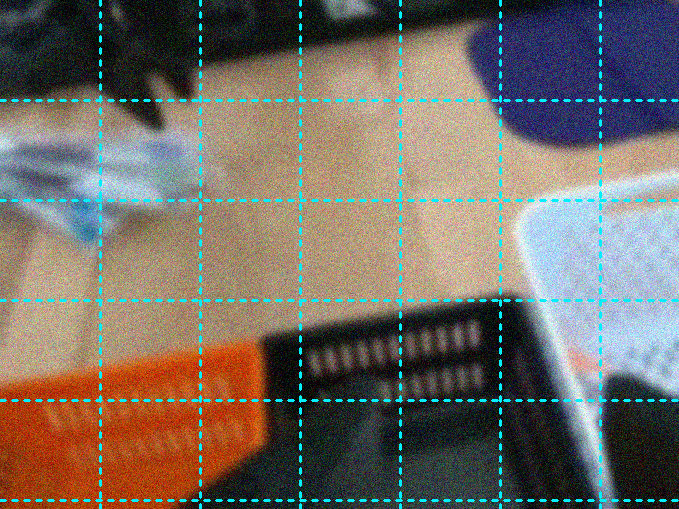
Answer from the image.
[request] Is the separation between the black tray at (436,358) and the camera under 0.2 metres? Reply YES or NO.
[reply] NO
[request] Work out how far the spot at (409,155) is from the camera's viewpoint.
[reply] The distance between the lens and the spot at (409,155) is 0.470 metres.
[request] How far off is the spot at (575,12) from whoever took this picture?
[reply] Measured from the camera, the spot at (575,12) is 0.570 metres away.
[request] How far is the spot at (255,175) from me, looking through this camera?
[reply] The spot at (255,175) sits 0.478 metres from the camera.
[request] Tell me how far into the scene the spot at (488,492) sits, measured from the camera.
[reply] The distance between the camera and the spot at (488,492) comes out to 0.286 metres.
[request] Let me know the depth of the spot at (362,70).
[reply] The camera sees the spot at (362,70) at a depth of 0.557 metres.
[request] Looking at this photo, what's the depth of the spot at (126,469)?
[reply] Looking through the camera, the spot at (126,469) is about 0.322 metres away.
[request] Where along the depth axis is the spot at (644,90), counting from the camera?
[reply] The distance between the lens and the spot at (644,90) is 0.480 metres.
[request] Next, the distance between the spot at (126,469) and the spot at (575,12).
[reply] The distance of the spot at (126,469) from the spot at (575,12) is about 0.476 metres.
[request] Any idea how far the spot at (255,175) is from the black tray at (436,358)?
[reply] distance from the spot at (255,175) to the black tray at (436,358) is roughly 0.220 metres
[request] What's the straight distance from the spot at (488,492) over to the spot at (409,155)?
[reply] The Euclidean distance from the spot at (488,492) to the spot at (409,155) measures 0.245 metres.
